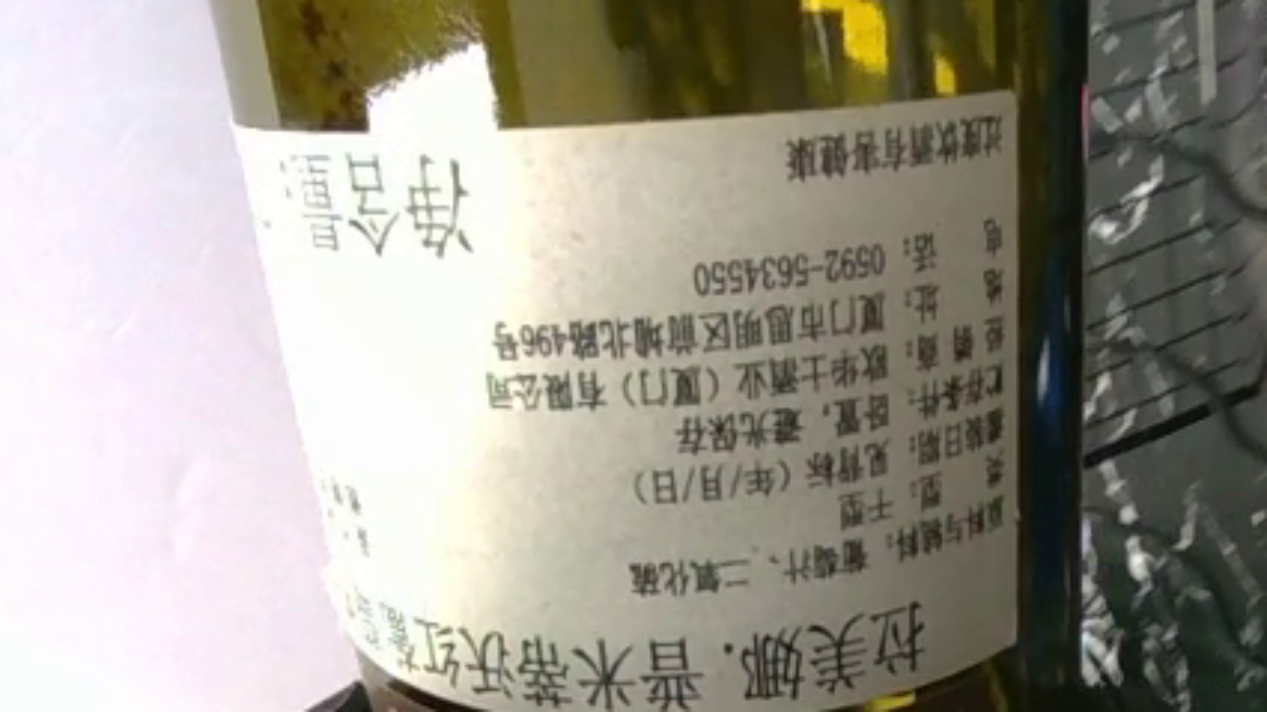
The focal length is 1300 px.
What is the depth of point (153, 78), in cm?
67.7
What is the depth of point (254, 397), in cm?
74.6
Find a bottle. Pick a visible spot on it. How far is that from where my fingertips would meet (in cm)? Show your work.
Where the fingertips would meet: at (750, 705), depth ≈ 14.9 cm
Bottle: at (654, 64), depth ≈ 8.4 cm
Forward = object depth − fingertip depth = 8.4 − 14.9 = -6.5 cm
Right of the fingertips ≈ -0.3 cm
Down from the fingertips ≈ -5.0 cm
Total distance = √(forward² + right² + down²) = √((-6.5)² + (-0.3)² + (-5.0)²) = 8.2 cm
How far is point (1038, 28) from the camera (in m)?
0.097
